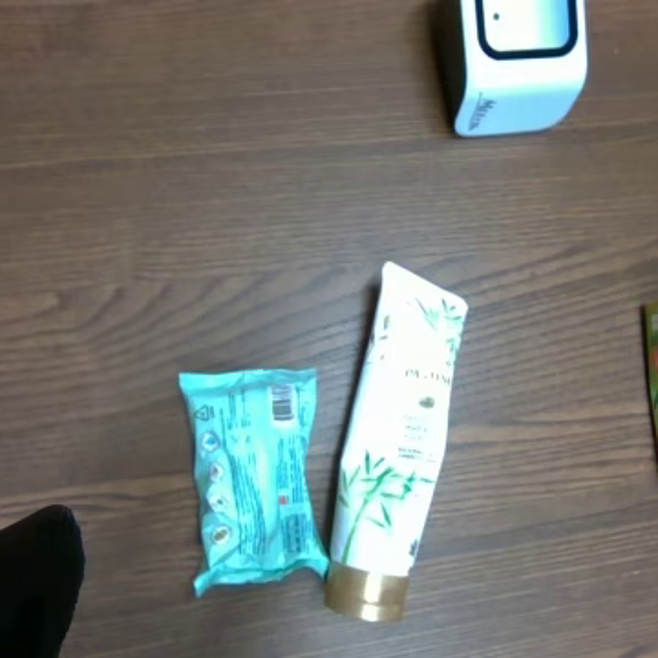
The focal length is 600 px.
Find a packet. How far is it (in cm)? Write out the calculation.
Position in the image: (253, 408)
Opposite edges: (247, 371), (261, 582)
Span in the image = sqrt((261 - 247)^2 + (582 - 371)^2) = 211 px
True span: about 12.7 cm
Distance = focal length * true span / span in the image = 600 * 12.7 / 211 = 36.1 cm
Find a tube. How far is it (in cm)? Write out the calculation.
Position in the image: (393, 445)
Opposite edges: (357, 616), (430, 284)
Span in the image = sqrt((430 - 357)^2 + (616 - 284)^2) = 340 px
True span: about 20.3 cm
Distance = focal length * true span / span in the image = 600 * 20.3 / 340 = 35.8 cm
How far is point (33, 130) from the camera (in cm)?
39.3
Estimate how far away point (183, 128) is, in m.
0.411
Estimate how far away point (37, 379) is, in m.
0.366
